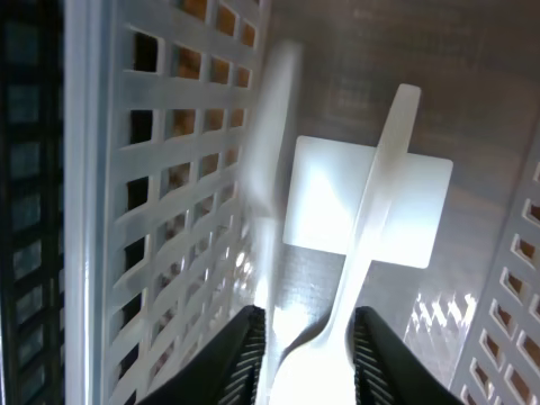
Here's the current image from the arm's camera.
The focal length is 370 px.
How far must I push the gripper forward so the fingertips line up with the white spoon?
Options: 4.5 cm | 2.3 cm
4.5 cm
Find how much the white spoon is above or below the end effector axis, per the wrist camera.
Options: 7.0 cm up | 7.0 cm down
7.0 cm down
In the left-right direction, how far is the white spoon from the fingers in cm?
0.3 cm right
